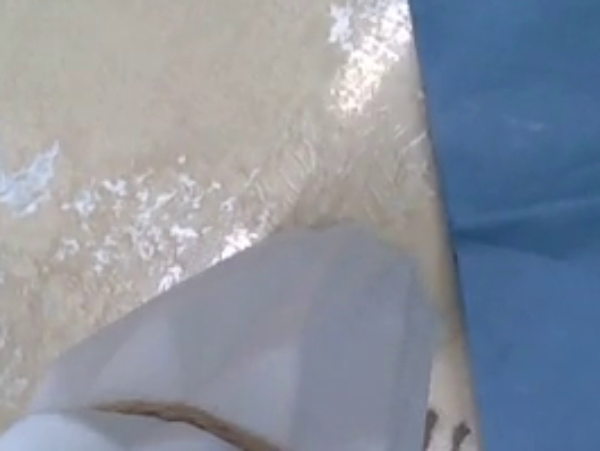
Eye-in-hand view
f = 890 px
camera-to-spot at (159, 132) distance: 35 cm.
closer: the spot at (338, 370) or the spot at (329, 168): The spot at (338, 370).
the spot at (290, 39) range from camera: 34 cm.
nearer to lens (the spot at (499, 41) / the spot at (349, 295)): The spot at (349, 295).
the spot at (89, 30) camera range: 35 cm.
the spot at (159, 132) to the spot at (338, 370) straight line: 21 cm.
